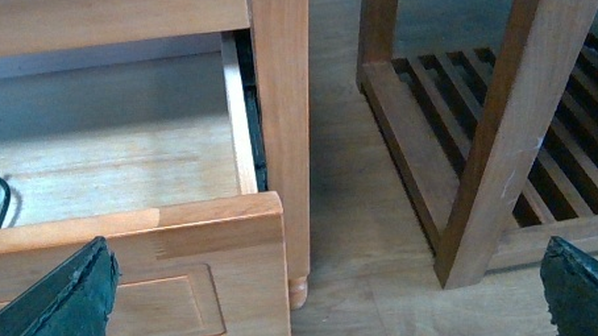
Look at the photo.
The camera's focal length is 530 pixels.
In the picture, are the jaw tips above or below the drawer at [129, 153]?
Below
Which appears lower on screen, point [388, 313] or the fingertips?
Point [388, 313]
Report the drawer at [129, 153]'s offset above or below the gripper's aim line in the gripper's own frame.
153 mm down
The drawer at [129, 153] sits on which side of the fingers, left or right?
Left
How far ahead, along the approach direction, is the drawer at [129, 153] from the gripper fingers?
276 mm
